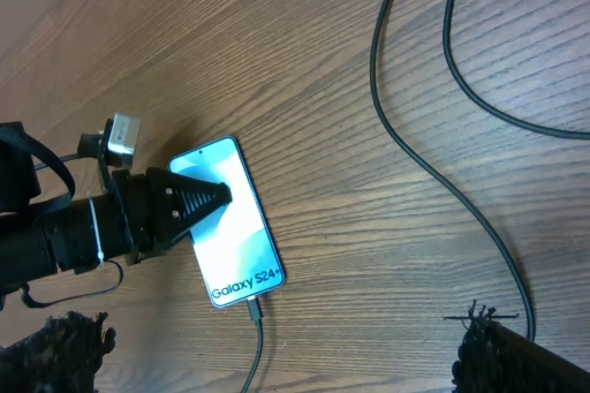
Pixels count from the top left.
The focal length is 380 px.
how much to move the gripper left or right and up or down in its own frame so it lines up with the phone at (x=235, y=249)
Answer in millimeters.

Left 51 millimeters; down 134 millimeters.

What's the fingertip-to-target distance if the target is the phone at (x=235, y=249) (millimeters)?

289 millimeters.

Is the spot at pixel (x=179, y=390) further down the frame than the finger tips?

Yes.

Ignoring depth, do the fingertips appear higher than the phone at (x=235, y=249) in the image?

No.

